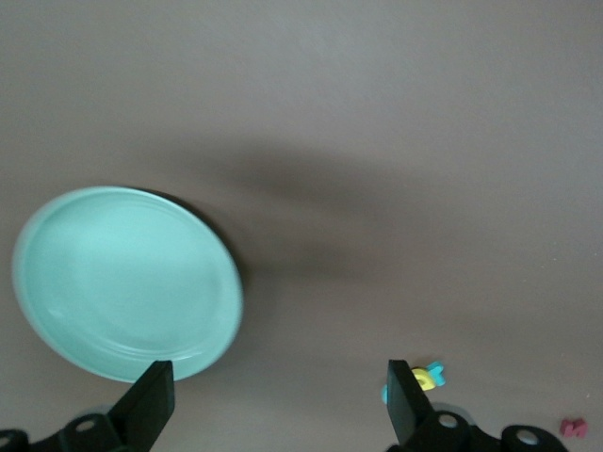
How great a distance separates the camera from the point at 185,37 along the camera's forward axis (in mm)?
284

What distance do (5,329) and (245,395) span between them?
0.843 ft

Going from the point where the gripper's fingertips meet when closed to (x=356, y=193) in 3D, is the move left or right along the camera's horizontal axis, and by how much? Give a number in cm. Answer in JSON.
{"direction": "right", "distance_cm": 5.7}

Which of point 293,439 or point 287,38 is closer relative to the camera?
point 287,38

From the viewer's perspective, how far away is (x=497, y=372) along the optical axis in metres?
0.394

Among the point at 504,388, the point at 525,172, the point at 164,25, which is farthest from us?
the point at 504,388

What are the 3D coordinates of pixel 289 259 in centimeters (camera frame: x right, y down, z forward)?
(-1.4, 2.8, 34.7)

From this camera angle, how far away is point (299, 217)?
1.094 feet

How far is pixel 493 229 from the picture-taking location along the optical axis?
1.110ft

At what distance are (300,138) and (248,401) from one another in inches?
11.45

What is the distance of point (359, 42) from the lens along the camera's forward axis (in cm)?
28.6

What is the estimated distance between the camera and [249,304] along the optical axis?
363 millimetres

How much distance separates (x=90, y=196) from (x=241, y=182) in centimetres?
12.4

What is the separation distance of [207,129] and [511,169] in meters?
0.266

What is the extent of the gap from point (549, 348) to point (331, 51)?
1.218ft

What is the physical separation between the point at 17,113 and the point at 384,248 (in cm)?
33.8

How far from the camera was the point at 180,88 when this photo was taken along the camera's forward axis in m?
0.297

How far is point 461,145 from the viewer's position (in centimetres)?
31.3

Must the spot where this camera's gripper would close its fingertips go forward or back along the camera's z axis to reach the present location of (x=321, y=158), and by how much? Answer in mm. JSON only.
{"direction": "forward", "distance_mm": 152}

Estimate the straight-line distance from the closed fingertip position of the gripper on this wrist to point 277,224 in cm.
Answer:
18.4

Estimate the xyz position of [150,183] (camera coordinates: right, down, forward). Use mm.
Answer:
(-136, -42, 322)

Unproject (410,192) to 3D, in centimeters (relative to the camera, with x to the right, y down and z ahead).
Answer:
(9.5, -3.4, 32.6)

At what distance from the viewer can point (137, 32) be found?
11.12 inches

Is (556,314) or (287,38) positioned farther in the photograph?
(556,314)

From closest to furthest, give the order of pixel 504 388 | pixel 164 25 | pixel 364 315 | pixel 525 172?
pixel 164 25 < pixel 525 172 < pixel 364 315 < pixel 504 388

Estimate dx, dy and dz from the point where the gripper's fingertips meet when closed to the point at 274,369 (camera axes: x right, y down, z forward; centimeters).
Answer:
(-2.2, 8.7, 22.6)

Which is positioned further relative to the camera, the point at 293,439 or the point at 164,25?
the point at 293,439
